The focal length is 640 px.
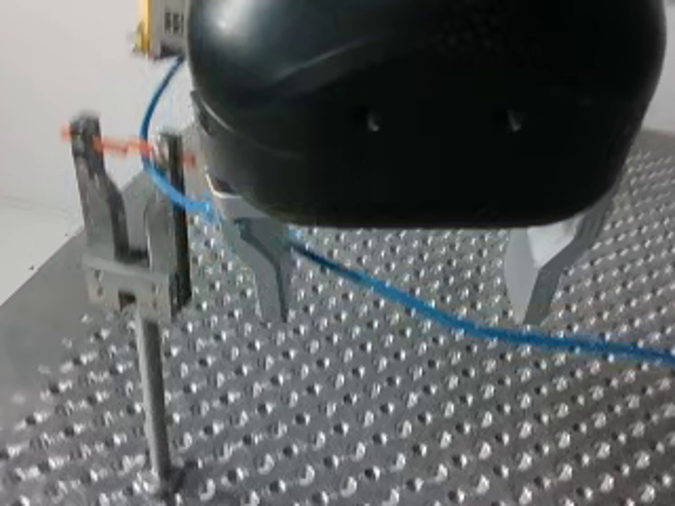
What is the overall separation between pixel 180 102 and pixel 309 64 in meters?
1.34

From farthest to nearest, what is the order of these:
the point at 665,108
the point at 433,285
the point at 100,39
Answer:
the point at 100,39 → the point at 665,108 → the point at 433,285

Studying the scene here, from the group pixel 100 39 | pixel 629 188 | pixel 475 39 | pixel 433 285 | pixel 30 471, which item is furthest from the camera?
pixel 100 39

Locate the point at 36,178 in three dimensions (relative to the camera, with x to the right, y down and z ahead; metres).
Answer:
(-0.715, -0.178, 1.554)

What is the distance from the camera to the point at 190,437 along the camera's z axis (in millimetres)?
307

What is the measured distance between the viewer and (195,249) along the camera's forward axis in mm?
424

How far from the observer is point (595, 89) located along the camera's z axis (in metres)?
0.08

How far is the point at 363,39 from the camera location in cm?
7.3

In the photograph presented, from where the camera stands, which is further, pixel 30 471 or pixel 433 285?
pixel 433 285

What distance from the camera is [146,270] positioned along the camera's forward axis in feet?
0.68

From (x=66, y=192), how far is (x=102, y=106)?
10.81 inches

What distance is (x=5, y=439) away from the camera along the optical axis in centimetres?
29.6

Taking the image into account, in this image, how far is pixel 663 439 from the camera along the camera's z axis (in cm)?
33.6

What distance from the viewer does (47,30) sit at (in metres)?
1.32

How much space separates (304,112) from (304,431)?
259 mm

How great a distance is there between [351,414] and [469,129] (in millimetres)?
265

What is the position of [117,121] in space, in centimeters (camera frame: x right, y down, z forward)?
(-47.8, -28.6, 141.4)

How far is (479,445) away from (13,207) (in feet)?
5.17

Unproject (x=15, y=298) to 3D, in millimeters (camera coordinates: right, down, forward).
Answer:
(-183, 26, 369)

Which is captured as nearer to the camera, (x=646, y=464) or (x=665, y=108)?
(x=646, y=464)

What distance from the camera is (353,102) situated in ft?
0.26

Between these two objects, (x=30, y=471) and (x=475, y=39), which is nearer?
(x=475, y=39)
